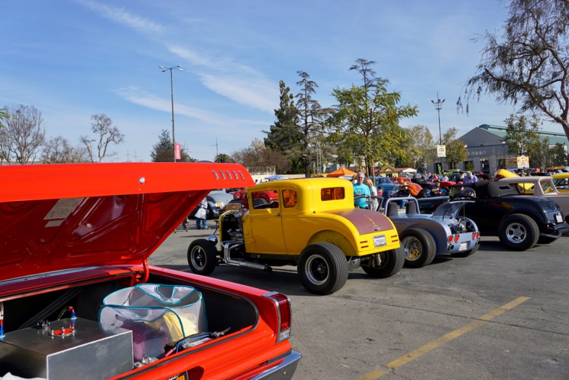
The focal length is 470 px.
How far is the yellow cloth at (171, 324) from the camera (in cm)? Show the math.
Edges: (145, 322), (197, 331)
True size: about 30.5 cm
Size in the image = sqrt((197 - 145)^2 + (331 - 322)^2) = 53 px
Depth = focal length * true size / size in the image = 470 * 30.5 / 53 = 270.5 cm
